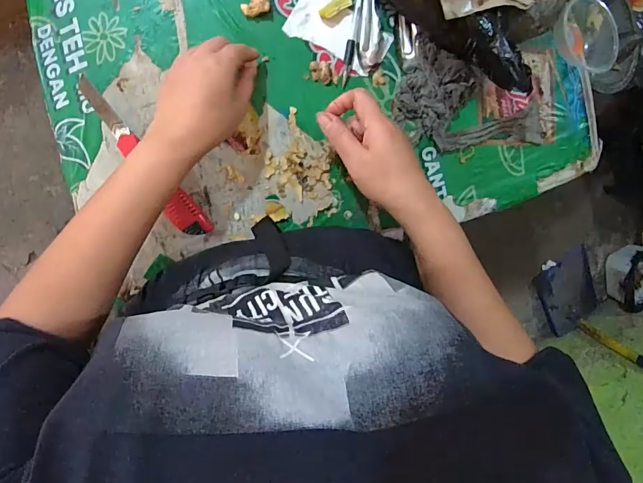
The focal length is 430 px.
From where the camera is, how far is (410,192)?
0.396m

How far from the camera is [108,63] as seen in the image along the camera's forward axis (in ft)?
1.407

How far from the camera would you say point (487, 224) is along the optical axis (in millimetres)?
1521

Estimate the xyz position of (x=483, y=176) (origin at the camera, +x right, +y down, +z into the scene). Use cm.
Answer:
(20.9, -7.4, 52.2)

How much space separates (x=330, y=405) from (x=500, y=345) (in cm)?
24.7

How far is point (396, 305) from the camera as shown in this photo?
0.273m

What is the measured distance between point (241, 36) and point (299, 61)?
0.238ft

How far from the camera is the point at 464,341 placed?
25.0cm

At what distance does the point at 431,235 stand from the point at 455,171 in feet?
0.505

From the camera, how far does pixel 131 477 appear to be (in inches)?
6.82

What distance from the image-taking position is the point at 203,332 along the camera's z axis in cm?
24.7

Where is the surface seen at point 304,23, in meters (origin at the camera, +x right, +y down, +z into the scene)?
(-0.011, -0.246, 0.452)

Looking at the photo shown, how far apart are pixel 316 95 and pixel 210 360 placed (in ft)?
1.117

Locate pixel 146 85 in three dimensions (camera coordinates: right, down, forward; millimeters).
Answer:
(-197, -177, 442)

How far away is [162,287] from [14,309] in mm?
148

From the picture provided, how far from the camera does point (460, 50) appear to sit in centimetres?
44.5

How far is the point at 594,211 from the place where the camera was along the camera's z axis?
1.526 metres
